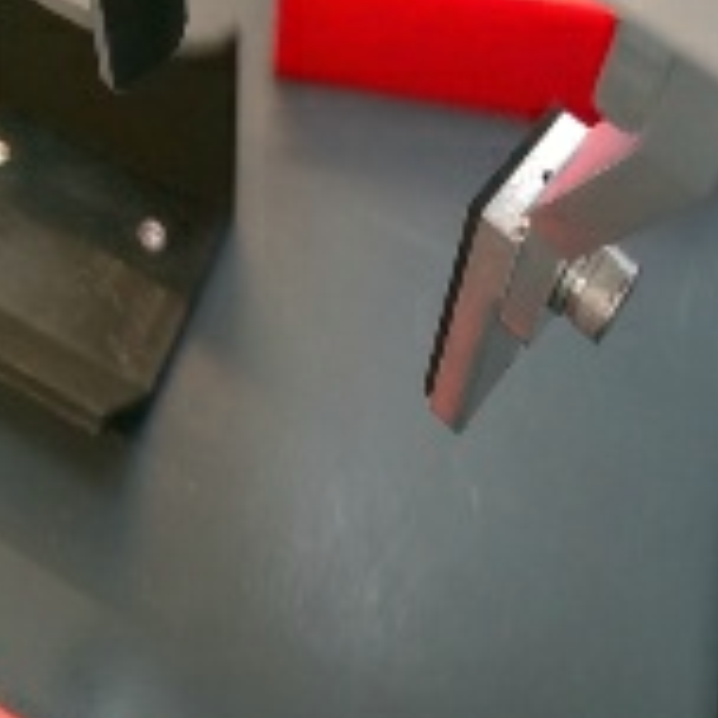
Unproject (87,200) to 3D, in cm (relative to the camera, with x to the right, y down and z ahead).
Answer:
(-11.0, -4.9, 28.8)

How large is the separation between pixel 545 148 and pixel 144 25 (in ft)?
0.321

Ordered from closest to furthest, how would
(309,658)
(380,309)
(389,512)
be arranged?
1. (309,658)
2. (389,512)
3. (380,309)

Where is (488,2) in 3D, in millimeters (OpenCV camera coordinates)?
(53, -111, 312)

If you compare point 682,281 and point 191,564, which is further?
point 682,281

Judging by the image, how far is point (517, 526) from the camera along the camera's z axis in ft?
0.887

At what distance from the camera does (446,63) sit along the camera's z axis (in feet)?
1.091

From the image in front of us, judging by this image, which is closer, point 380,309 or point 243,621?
point 243,621

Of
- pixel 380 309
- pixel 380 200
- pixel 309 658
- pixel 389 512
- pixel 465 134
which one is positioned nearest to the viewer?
pixel 309 658

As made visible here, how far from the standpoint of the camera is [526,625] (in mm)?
256

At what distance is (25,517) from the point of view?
24.0cm

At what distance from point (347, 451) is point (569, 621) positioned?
0.279 ft

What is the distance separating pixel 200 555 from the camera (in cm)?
24.6

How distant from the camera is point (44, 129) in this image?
0.299 meters

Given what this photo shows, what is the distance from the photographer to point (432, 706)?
9.48 inches

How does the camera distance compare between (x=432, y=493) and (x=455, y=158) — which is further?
(x=455, y=158)

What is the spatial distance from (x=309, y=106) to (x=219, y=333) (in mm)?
102

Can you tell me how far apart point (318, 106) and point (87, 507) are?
17.3 cm

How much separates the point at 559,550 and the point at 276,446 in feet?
0.336

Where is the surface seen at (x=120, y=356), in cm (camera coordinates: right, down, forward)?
(-8.8, -0.1, 26.3)

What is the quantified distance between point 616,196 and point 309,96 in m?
0.258

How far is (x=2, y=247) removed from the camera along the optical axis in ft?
0.895

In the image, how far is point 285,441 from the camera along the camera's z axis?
0.881 feet
